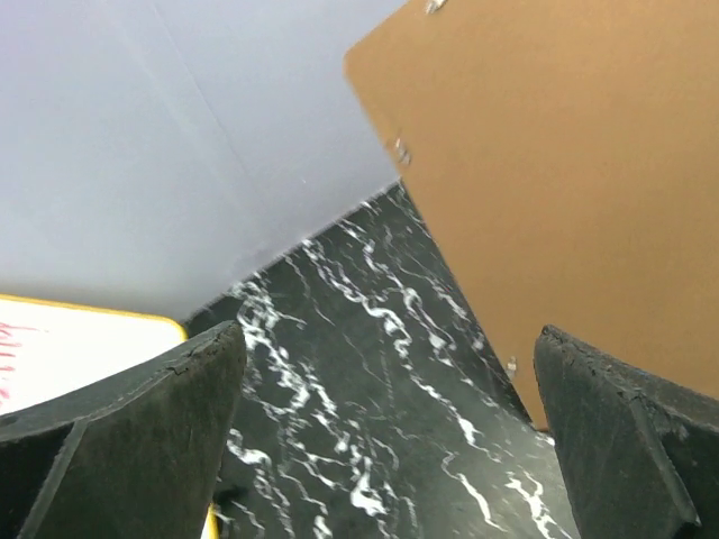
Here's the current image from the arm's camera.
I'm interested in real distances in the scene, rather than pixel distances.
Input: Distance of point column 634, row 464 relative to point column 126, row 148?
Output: As the crow flies, point column 126, row 148 to point column 634, row 464 is 21.8 in.
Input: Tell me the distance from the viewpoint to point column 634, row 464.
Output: In this image, the depth of point column 634, row 464 is roughly 3.3 in.
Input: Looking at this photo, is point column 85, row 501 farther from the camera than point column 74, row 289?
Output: No.
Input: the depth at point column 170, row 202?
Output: Along the camera's viewing axis, point column 170, row 202 is 23.0 in out.
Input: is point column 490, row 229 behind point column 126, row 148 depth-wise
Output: No.
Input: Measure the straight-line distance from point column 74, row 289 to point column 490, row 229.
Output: As the crow flies, point column 74, row 289 to point column 490, row 229 is 18.9 in.
